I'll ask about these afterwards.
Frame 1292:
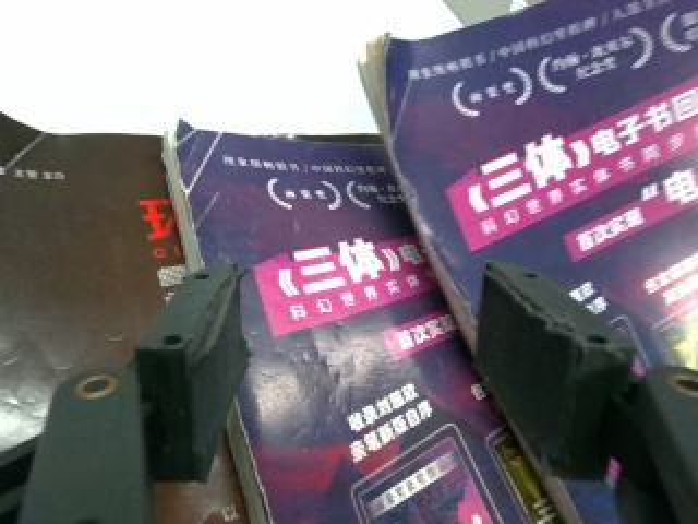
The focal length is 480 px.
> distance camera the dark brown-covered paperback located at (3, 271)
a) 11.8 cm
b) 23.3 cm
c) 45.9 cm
a)
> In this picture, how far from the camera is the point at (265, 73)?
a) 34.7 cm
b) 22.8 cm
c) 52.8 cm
b)
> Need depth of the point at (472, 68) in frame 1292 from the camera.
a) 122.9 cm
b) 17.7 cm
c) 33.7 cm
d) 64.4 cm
b)
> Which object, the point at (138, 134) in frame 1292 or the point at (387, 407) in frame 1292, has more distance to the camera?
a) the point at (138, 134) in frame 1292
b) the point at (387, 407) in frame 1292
a)
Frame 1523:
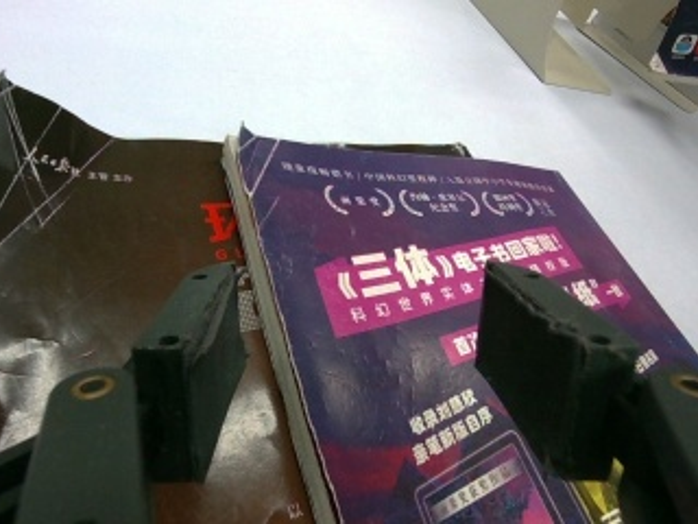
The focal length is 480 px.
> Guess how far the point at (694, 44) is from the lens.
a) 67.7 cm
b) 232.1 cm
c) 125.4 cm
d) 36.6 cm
d)
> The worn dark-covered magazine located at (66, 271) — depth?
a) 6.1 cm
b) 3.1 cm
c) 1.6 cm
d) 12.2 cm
d)
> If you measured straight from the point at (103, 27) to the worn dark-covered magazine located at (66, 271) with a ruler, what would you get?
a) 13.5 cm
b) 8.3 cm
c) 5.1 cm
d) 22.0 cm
a)
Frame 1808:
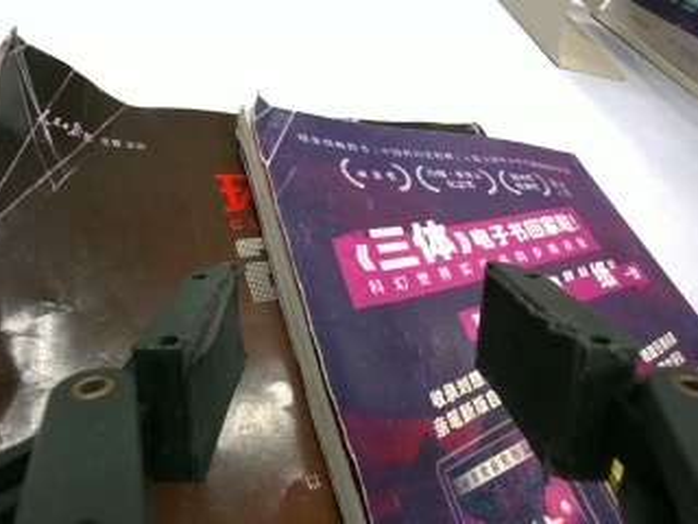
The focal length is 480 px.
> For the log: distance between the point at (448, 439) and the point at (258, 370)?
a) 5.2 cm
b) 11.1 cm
a)
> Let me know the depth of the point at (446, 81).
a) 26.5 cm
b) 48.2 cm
a)
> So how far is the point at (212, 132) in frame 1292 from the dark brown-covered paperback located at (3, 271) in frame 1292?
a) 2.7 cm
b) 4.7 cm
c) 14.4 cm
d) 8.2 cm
d)
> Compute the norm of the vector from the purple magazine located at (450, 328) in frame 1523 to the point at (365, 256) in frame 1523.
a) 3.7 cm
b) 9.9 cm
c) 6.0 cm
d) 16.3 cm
a)
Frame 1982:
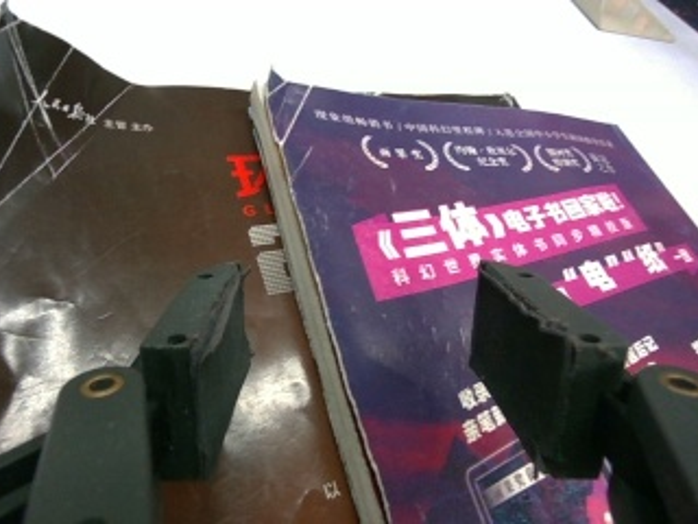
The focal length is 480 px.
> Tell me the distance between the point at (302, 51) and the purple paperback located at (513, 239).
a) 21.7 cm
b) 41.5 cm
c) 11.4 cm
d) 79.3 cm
c)
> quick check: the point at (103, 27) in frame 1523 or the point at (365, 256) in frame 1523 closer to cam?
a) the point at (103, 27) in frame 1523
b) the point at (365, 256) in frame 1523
b)
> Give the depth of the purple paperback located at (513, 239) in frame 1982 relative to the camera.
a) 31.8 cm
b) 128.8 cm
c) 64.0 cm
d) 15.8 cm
d)
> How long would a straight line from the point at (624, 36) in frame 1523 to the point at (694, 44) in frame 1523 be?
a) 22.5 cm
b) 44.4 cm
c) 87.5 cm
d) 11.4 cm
d)
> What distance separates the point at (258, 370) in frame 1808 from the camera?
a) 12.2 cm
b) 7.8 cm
a)
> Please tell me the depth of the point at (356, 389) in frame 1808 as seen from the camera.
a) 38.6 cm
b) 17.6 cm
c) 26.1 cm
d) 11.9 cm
d)
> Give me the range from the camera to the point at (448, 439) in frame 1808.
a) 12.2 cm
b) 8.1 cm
a)
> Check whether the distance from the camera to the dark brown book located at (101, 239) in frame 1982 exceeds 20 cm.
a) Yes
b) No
b)
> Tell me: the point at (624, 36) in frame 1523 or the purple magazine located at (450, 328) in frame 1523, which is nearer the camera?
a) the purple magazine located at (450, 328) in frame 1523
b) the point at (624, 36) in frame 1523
a)
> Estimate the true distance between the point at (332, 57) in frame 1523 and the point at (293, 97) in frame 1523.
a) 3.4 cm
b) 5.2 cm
b)
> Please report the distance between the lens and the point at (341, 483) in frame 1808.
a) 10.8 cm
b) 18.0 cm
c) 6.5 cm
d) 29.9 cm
a)
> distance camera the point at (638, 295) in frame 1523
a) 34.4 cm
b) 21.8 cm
b)
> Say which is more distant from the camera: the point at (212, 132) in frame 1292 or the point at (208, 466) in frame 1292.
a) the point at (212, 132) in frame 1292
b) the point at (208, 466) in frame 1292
a)
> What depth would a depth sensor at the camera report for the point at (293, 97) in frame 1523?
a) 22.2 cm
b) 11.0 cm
a)
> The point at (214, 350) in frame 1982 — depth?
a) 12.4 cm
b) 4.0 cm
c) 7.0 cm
c)
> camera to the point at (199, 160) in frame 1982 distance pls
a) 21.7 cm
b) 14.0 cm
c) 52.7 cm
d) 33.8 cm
b)
